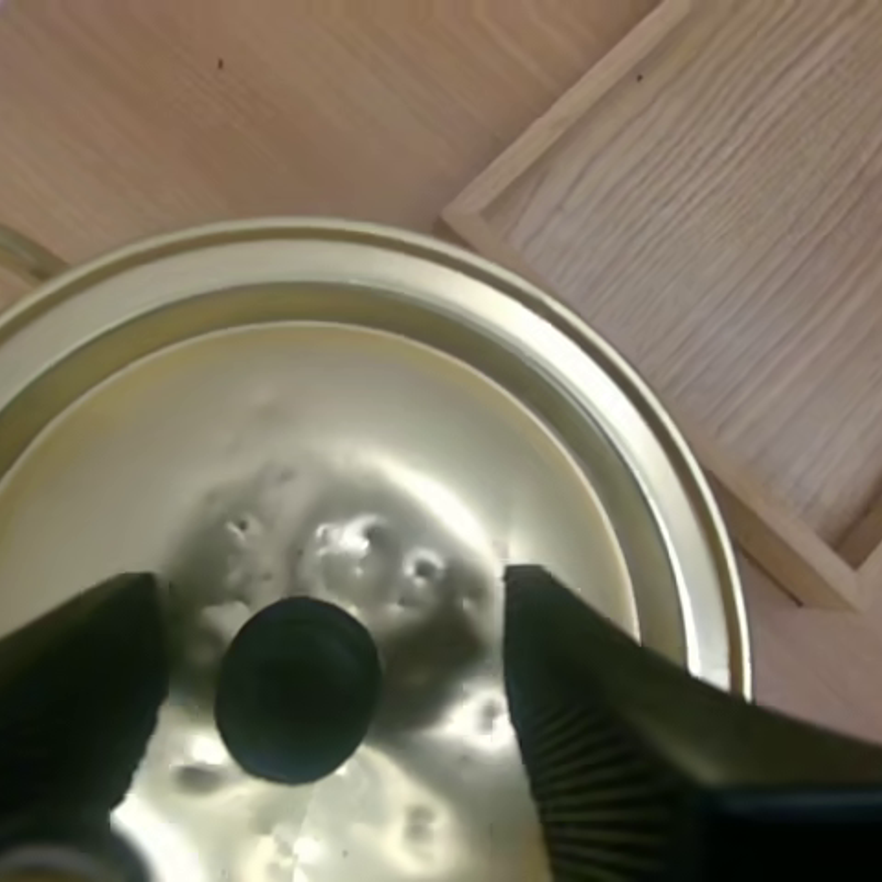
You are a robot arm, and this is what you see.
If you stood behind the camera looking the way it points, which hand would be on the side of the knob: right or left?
Left
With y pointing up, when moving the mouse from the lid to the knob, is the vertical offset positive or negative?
Negative
